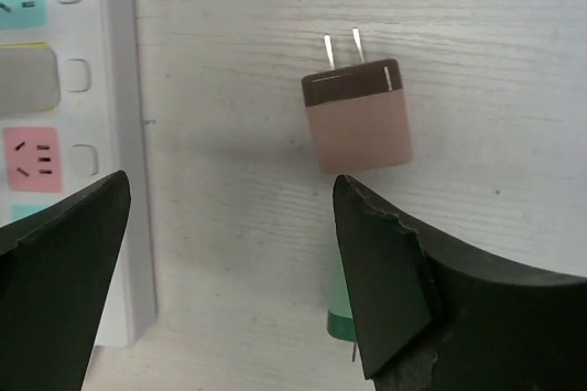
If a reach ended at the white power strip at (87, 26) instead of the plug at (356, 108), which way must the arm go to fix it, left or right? right
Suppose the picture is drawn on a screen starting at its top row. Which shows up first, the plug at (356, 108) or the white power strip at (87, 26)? the white power strip
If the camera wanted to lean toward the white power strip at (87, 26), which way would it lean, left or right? left
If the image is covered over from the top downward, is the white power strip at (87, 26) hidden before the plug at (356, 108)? yes
